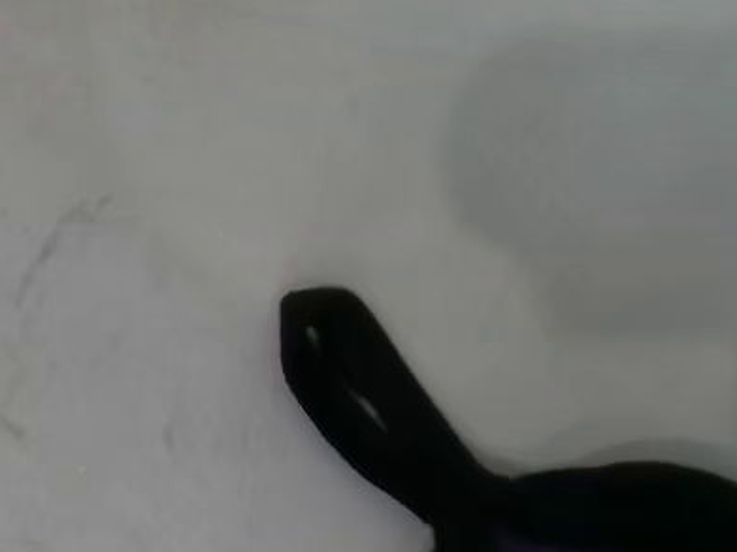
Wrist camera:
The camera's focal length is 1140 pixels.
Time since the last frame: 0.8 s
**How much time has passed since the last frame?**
0.8 seconds have passed since the last frame.

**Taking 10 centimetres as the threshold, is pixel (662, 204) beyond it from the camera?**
yes

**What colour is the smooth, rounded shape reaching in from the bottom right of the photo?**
It is black.

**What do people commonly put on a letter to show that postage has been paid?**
A stamp

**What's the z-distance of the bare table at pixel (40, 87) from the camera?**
approximately 18.5 centimetres

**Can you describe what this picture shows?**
A glossy black rounded shape reaches in from the bottom right over a pale grey-white surface with faint scuff marks and soft shadows.

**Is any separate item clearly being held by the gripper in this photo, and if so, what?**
No, no separate item can be seen held by the gripper.

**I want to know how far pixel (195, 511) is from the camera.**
approximately 17.9 centimetres

